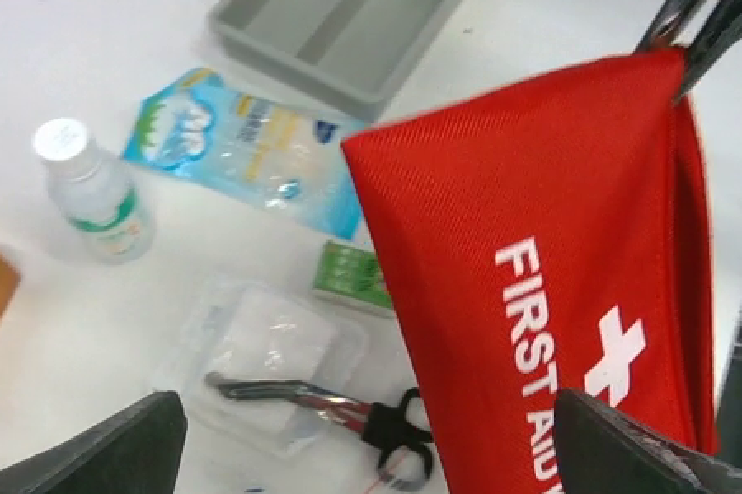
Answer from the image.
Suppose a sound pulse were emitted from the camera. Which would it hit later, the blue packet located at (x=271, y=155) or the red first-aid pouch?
the blue packet
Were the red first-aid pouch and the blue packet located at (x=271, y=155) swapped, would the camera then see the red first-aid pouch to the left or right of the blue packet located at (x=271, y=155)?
left
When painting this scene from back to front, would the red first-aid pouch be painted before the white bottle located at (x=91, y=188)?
no
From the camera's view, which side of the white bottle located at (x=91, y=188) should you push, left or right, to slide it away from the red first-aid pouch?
right
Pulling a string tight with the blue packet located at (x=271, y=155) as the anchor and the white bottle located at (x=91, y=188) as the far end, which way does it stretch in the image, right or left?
left
